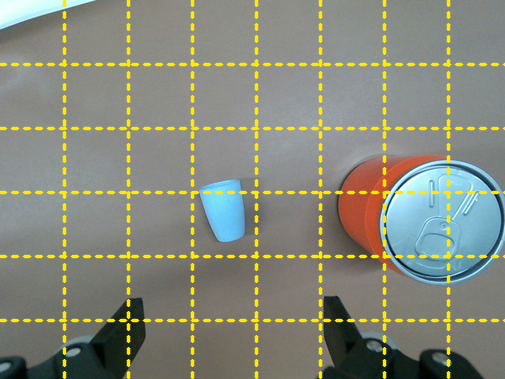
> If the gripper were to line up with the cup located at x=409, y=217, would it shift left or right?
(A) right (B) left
A
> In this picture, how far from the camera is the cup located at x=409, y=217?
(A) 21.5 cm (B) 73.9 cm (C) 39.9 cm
C
